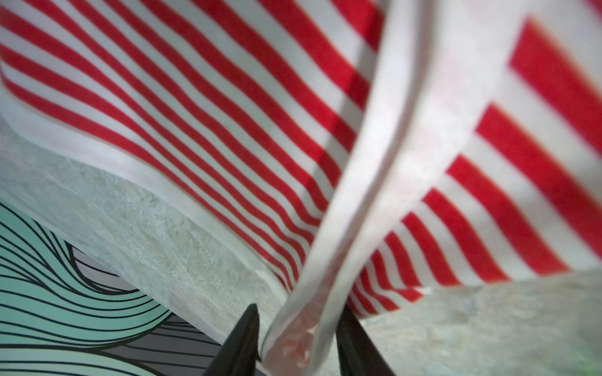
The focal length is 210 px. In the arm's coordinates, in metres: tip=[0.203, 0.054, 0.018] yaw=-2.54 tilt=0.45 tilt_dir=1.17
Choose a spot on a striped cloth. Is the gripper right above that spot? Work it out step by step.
Striped cloth: pixel (208, 98)
Spot straight below the gripper: (306, 283)
Error right in the picture ≈ -0.035 m
Error up in the picture ≈ 0.078 m
Picture right, in the arm's axes = (cos(yaw), sin(yaw)) = (cos(-2.54), sin(-2.54)) = (-0.824, -0.566)
Picture up, in the arm's axes = (-sin(yaw), cos(yaw)) = (0.566, -0.824)
Move = error right × picture right + error up × picture up = -0.035 × (-0.824, -0.566) + 0.078 × (0.566, -0.824) = (0.073, -0.044) m
New position = tip + move = (0.203, 0.054) + (0.073, -0.044) = (0.276, 0.010) m
Length of the move = √(0.073² + (-0.044)²) = 0.085 m
Lined up (within 0.02 m)? 0.085 ≥ 0.02, so no
